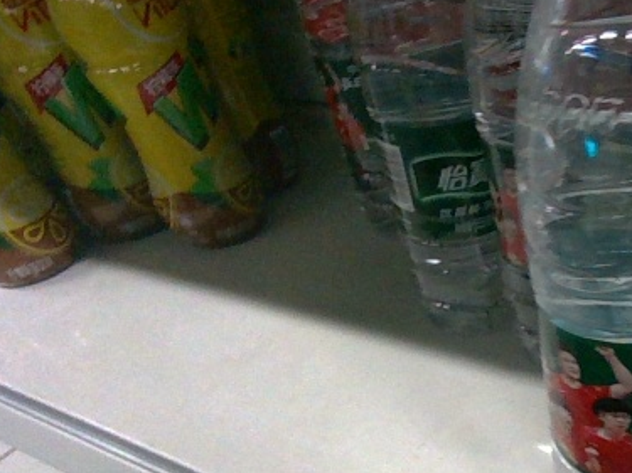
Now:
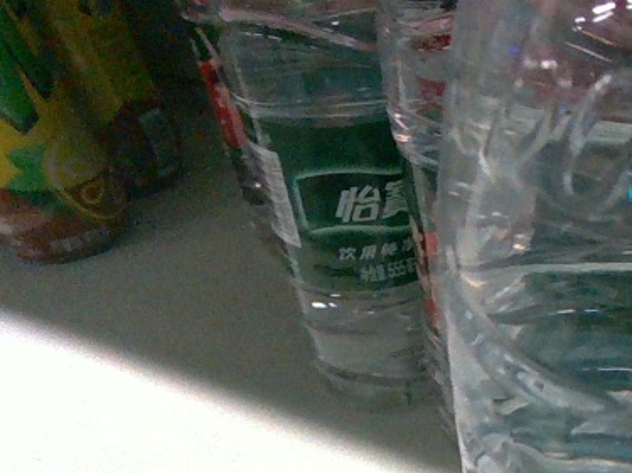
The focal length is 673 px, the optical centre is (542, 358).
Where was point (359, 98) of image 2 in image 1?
[452, 105]
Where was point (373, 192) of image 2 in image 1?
[462, 169]
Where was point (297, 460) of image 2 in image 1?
[415, 368]
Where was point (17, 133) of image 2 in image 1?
[196, 150]
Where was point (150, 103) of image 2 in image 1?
[277, 122]
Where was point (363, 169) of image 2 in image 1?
[455, 153]
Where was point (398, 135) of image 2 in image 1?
[480, 127]
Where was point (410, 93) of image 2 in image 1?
[488, 99]
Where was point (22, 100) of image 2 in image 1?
[199, 125]
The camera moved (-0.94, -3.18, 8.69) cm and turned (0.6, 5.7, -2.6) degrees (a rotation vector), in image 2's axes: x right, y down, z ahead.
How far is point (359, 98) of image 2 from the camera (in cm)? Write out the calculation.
Same point in image 1: (452, 105)
Lens distortion: small
Without the rotation = (452, 105) rotated by (-0.6, -5.7, 2.6) degrees = (395, 103)
Shift in x = 395 - 359 = 36 px
Pixels from centre = 395 - 542 = -147 px
Depth = (focal length * move right - pixels from centre * move ahead) / shift = (673 * (-0.94) - (-147) * 8.69) / 36 = (-632.62 - (-1277.43)) / 36 = 644.81 / 36 = 17.9 cm
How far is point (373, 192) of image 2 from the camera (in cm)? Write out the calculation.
Same point in image 1: (462, 169)
Lens distortion: small
Without the rotation = (462, 169) rotated by (-0.6, -5.7, 2.6) degrees = (402, 169)
Shift in x = 402 - 373 = 29 px
Pixels from centre = 402 - 542 = -140 px
Depth = (focal length * move right - pixels from centre * move ahead) / shift = (673 * (-0.94) - (-140) * 8.69) / 29 = (-632.62 - (-1216.6)) / 29 = 583.98 / 29 = 20.1 cm
